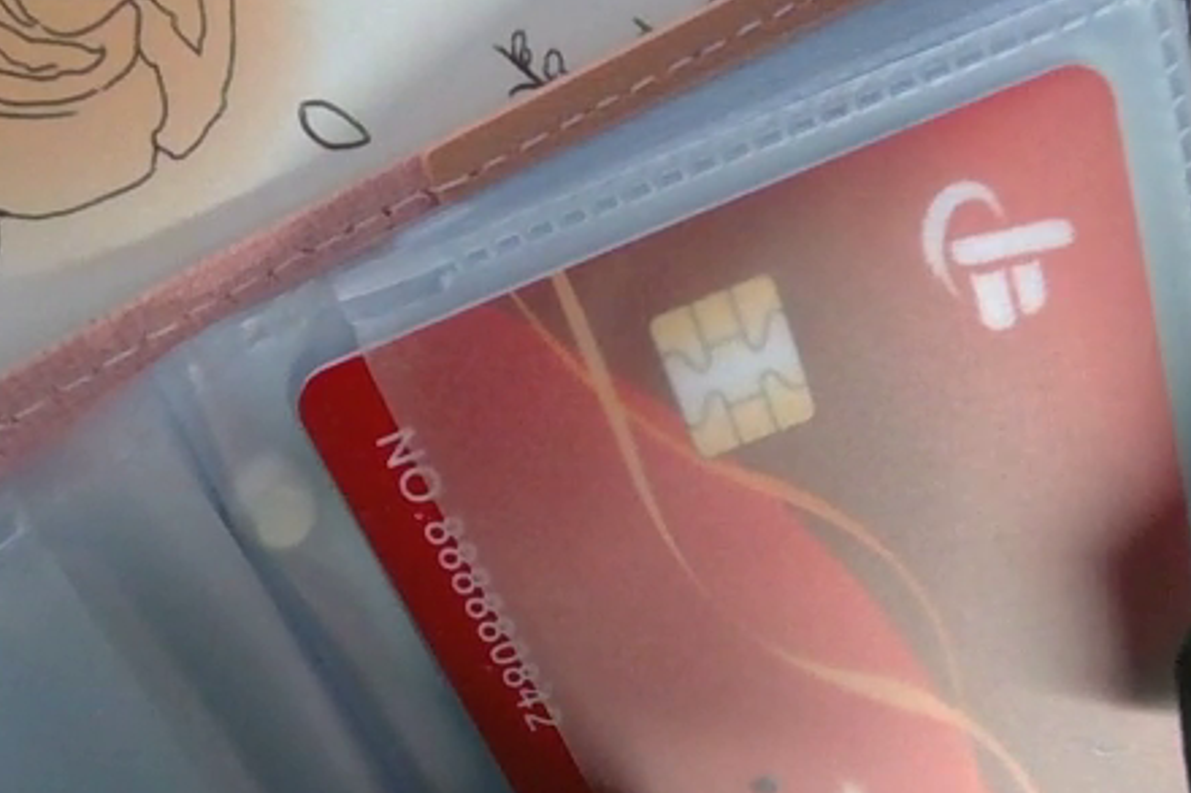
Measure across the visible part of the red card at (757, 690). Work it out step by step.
Actual span ≈ 5.3 cm
Edges: (517, 788), (1185, 517)
Span in pixels = √((1185 − 517)² + (788 − 517)²) = 721 px
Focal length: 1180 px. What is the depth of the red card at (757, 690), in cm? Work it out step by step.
Distance = focal length × actual span / span in pixels = 1180 × 5.3 / 721 = 8.7 cm
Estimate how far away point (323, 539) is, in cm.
7.9
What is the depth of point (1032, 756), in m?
0.093
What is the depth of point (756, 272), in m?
0.075
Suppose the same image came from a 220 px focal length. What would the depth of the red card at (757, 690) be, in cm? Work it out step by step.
Distance = focal length × actual span / span in pixels = 220 × 5.3 / 721 = 1.6 cm
